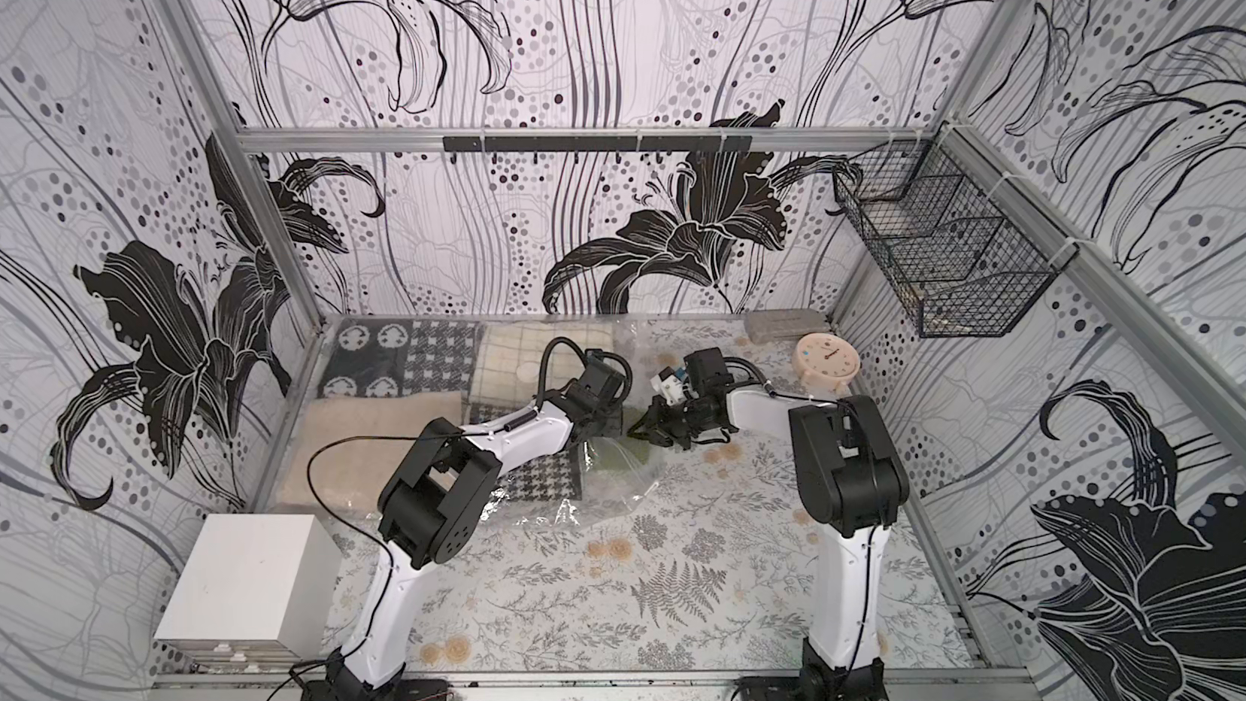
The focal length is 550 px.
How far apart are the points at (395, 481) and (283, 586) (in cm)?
29.1
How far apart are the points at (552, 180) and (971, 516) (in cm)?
90.6
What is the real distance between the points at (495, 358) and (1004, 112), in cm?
91.2
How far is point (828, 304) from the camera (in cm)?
125.2
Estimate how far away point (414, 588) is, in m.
0.585
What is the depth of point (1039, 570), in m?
0.762
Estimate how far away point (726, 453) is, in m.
1.013
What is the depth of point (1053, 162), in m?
0.745
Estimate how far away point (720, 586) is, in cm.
85.9
